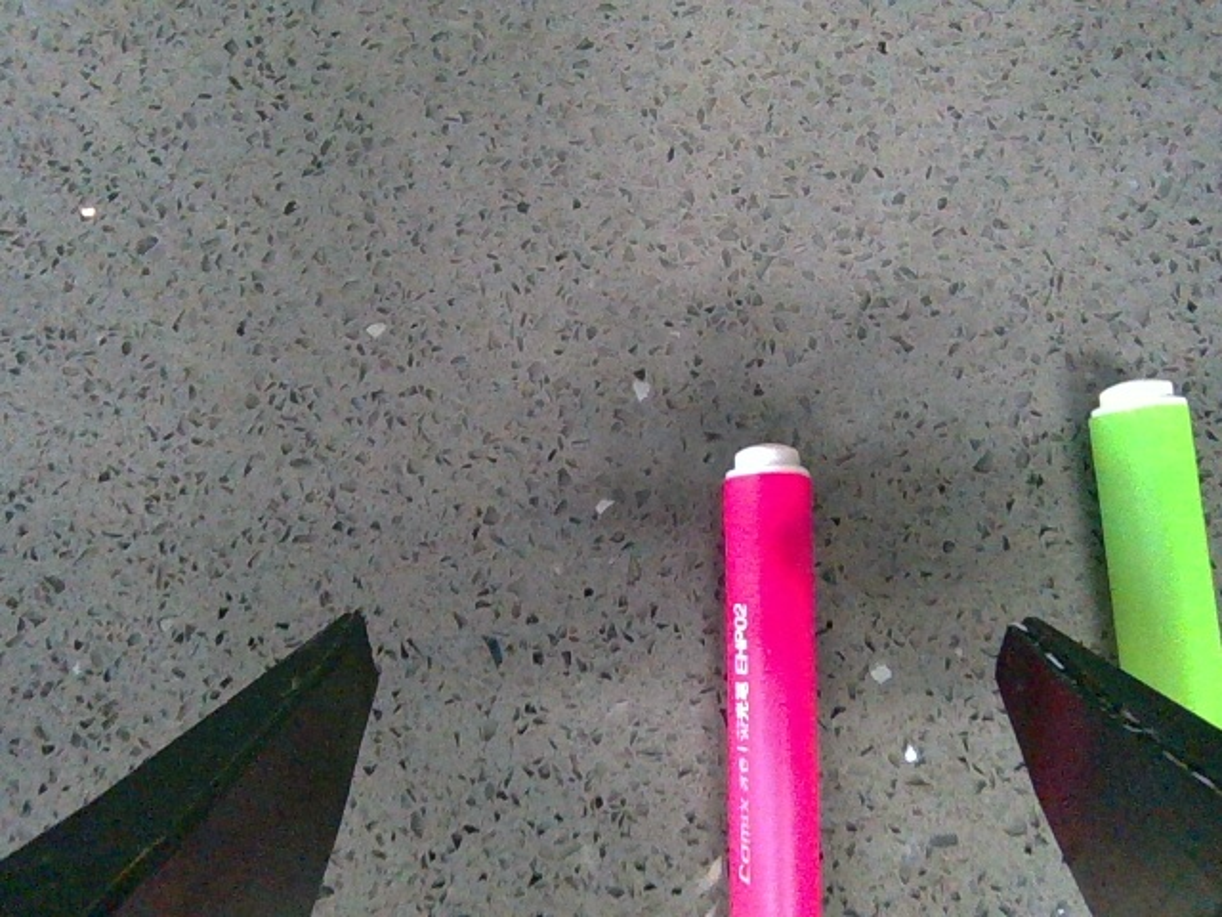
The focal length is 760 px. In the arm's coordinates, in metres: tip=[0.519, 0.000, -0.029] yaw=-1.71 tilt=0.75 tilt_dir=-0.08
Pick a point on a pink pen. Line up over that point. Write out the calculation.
Pink pen: pixel (770, 688)
Going straight down, the gripper lands at: (666, 639)
Offset right in the picture ≈ 0.017 m
Offset up in the picture ≈ -0.008 m
Picture right, in the arm's axes = (cos(yaw), sin(yaw)) = (cos(-1.71), sin(-1.71)) = (-0.139, -0.990)
Picture up, in the arm's axes = (-sin(yaw), cos(yaw)) = (0.990, -0.139)
Move = offset right × picture right + offset up × picture up = 0.017 × (-0.139, -0.990) + (-0.008) × (0.990, -0.139) = (-0.010, -0.016) m
Target = tip + move = (0.519, 0.000) + (-0.010, -0.016) = (0.509, -0.016) m
Length of the move = √((-0.010)² + (-0.016)²) = 0.019 m
Already lined up (within 0.02 m)? 0.019 < 0.02, so yes
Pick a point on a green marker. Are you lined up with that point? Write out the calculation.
Green marker: pixel (1158, 543)
Going straight down, the gripper lands at: (666, 639)
Offset right in the picture ≈ 0.082 m
Offset up in the picture ≈ 0.017 m
Picture right, in the arm's axes = (cos(yaw), sin(yaw)) = (cos(-1.71), sin(-1.71)) = (-0.139, -0.990)
Picture up, in the arm's axes = (-sin(yaw), cos(yaw)) = (0.990, -0.139)
Move = offset right × picture right + offset up × picture up = 0.082 × (-0.139, -0.990) + 0.017 × (0.990, -0.139) = (0.005, -0.084) m
Target = tip + move = (0.519, 0.000) + (0.005, -0.084) = (0.524, -0.084) m
Length of the move = √(0.005² + (-0.084)²) = 0.084 m
Lined up (within 0.02 m)? 0.084 ≥ 0.02, so no
